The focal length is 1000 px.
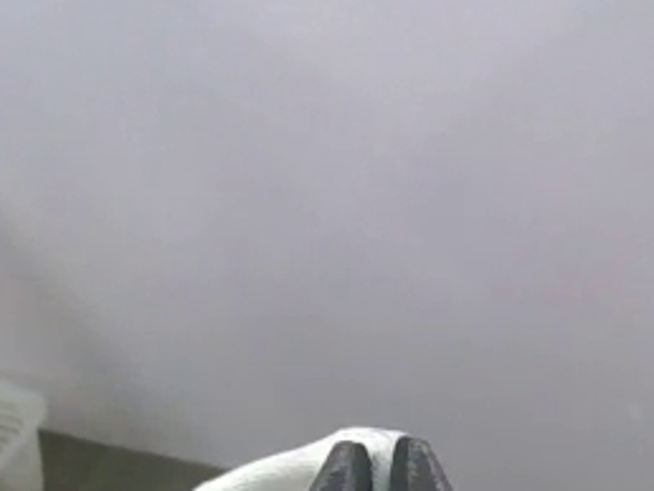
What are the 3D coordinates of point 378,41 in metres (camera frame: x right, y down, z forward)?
(0.033, -0.124, 0.620)

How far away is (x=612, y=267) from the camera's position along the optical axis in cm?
64.1

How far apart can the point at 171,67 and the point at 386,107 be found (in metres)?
0.158

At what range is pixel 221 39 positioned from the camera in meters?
0.670

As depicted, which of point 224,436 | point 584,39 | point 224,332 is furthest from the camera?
point 224,436

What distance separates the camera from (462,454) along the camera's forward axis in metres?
0.815

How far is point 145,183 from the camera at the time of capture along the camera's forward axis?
2.558 ft

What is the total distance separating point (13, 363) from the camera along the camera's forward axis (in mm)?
1017

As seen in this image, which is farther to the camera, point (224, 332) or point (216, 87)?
point (224, 332)

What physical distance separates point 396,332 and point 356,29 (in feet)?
0.807

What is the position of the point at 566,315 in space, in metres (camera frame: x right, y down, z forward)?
(0.167, 0.049, 0.679)

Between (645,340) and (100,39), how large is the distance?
0.430 metres

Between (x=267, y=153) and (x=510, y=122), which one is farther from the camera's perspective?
(x=267, y=153)

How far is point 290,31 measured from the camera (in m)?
0.643

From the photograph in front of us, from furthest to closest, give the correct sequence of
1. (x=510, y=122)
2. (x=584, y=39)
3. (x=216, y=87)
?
1. (x=216, y=87)
2. (x=510, y=122)
3. (x=584, y=39)

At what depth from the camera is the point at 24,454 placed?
91.9 centimetres

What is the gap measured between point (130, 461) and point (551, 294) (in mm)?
521

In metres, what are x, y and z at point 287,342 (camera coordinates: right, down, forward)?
(-0.031, 0.081, 0.823)

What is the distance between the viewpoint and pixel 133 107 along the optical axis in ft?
2.422

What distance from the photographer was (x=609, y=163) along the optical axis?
598 mm

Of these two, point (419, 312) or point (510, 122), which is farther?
point (419, 312)

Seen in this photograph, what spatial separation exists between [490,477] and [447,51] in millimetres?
383

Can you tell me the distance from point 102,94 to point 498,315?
327mm
